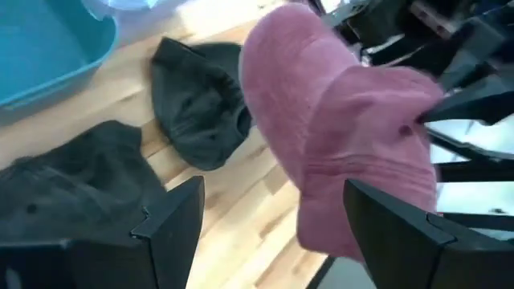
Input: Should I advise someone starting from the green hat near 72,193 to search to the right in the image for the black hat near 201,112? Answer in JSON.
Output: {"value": "yes"}
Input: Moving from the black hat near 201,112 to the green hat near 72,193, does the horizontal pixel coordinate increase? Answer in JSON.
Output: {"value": "no"}
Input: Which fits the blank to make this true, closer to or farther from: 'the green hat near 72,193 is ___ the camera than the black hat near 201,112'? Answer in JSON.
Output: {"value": "closer to"}
